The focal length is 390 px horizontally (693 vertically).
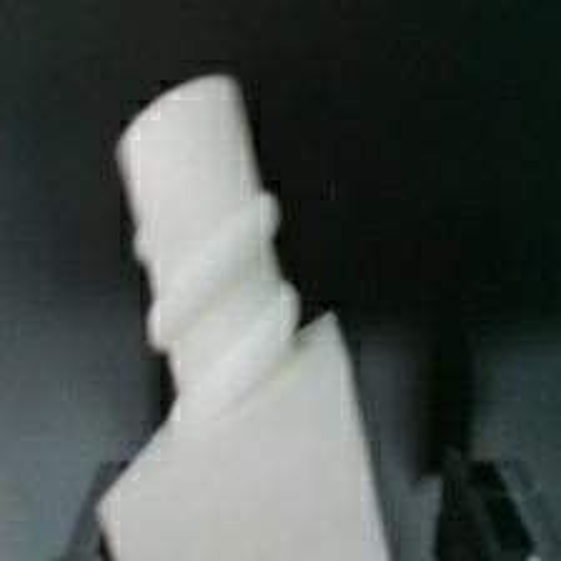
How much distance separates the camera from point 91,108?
78mm

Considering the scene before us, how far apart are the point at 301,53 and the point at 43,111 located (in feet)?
0.167

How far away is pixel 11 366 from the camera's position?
0.086 meters

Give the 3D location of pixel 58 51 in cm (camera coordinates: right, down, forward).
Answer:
(-4.3, -2.4, 7.6)

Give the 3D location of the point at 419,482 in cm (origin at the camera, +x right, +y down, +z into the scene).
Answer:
(3.1, 2.7, 9.3)

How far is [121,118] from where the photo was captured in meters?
0.078

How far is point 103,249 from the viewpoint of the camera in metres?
0.082

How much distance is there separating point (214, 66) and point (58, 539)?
7.2cm

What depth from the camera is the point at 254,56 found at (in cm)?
7.7

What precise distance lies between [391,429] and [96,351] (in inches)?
2.61

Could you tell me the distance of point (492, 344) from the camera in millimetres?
87

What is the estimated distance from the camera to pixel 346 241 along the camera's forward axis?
83 millimetres

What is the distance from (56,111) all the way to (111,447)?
0.138 feet

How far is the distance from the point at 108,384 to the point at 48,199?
25 millimetres

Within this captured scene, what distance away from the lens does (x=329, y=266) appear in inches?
3.31

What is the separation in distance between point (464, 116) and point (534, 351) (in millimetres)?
35

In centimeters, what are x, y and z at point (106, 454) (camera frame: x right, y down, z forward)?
(-4.0, 2.3, 9.0)

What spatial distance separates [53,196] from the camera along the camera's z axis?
8.1 centimetres
